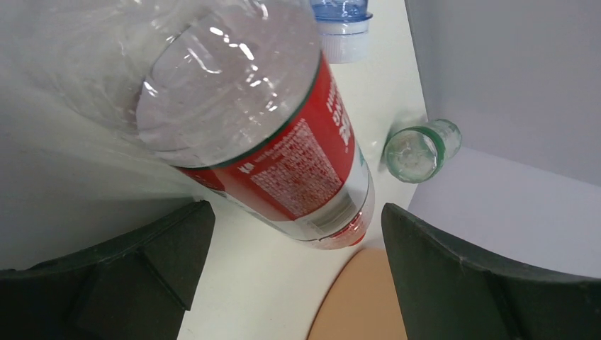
Camera-to-point (58, 63) range (inches)? Format: JSON
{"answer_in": 3.4}
I'd like the distance from the camera to point (330, 170). Give it in inches. Format: JSON
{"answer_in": 4.3}
How much is the distance from point (330, 170) to point (266, 105) (inches)? Format: JSON
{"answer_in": 1.7}
Give me the depth of point (19, 100). Give it in inches. Format: JSON
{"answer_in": 3.3}
How far does the camera sit from point (25, 64) (inches)? Format: JSON
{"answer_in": 3.2}
Along the viewing direction, how far away is point (349, 40) (inches)? Format: JSON
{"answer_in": 5.4}
Is point (266, 105) nearer to the camera than point (394, 217), or the other way round? Format: JSON
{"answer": "point (266, 105)"}
Using depth, how far is point (25, 64) from point (394, 217) (inches)? Format: JSON
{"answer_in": 5.1}
